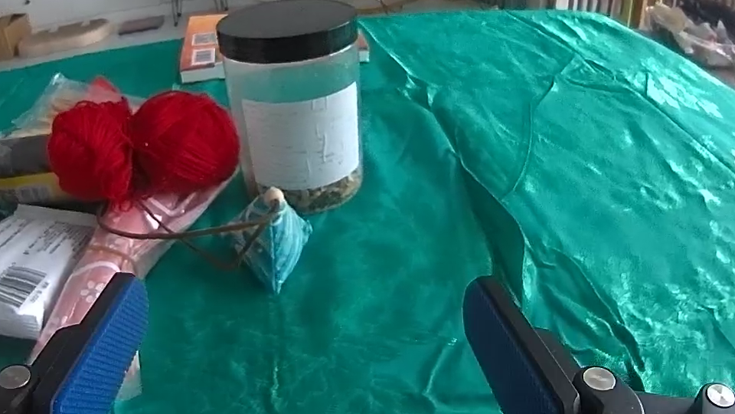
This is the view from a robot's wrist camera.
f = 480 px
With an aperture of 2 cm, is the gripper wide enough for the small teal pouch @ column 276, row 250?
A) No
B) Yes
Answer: A) No
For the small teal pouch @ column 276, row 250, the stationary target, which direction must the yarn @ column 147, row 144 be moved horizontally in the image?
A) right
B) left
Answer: A) right
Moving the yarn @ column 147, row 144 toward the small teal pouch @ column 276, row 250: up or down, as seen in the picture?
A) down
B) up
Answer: A) down
